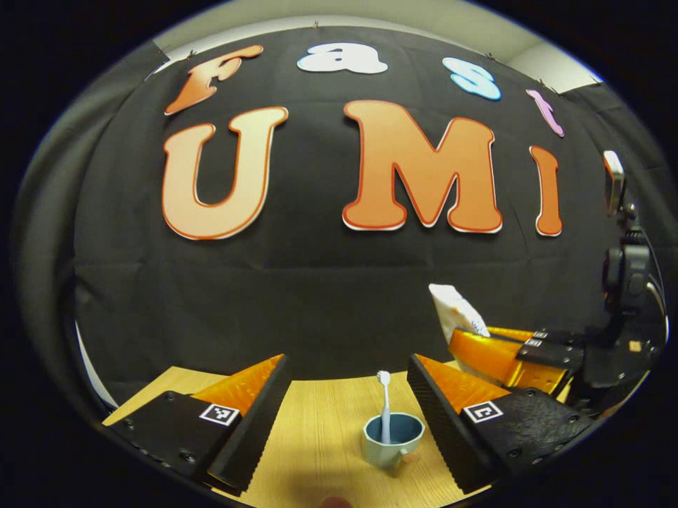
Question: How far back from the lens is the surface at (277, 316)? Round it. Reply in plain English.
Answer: 16 inches.

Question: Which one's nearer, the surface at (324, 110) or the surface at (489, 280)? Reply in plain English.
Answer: The surface at (324, 110), by the look of it.

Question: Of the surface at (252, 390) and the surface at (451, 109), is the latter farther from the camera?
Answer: yes

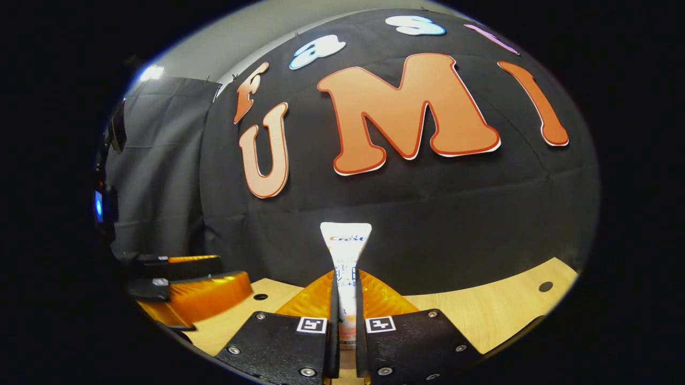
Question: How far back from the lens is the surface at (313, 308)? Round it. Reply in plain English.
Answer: 3 inches.

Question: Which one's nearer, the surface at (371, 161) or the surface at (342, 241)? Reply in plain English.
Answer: The surface at (342, 241), by the look of it.

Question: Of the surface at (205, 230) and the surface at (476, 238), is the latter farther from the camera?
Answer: no

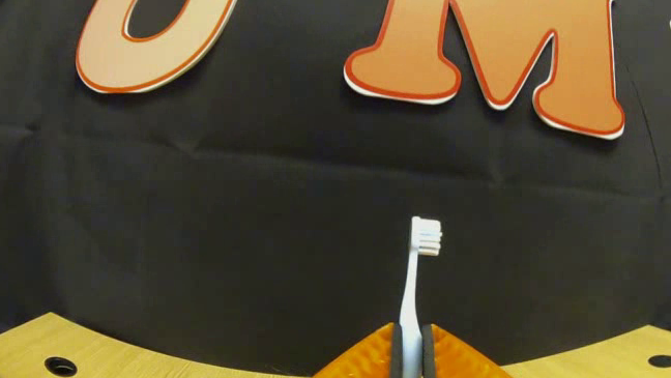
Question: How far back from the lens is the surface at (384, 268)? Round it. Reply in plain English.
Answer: 13 inches.

